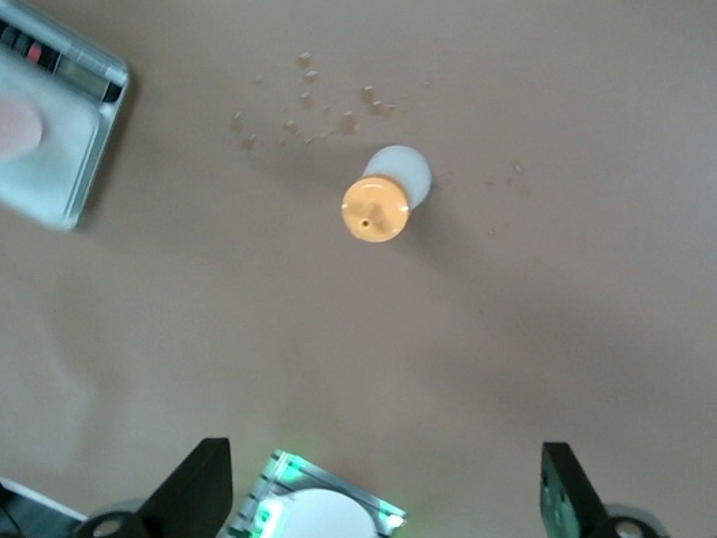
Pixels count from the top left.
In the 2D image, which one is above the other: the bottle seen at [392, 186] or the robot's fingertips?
the bottle seen at [392, 186]
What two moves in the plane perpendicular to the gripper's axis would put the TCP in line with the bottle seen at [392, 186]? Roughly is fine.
left by 1 centimetre / up by 9 centimetres
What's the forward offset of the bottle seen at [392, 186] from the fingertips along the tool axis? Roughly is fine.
26 centimetres
